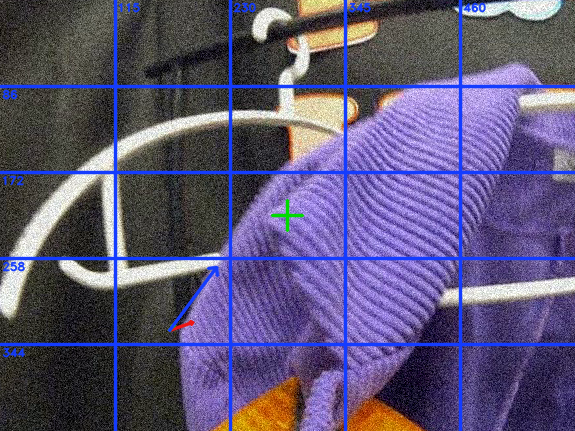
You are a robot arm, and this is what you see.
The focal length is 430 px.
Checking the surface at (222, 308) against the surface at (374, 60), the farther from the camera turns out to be the surface at (374, 60).
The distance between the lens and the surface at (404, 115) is 137 mm.
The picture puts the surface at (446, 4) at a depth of 214 mm.
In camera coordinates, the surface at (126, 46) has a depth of 802 mm.
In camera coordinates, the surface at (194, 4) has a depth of 868 mm.
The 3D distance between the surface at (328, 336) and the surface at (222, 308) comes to 52 mm.
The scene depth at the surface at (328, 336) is 109 mm.
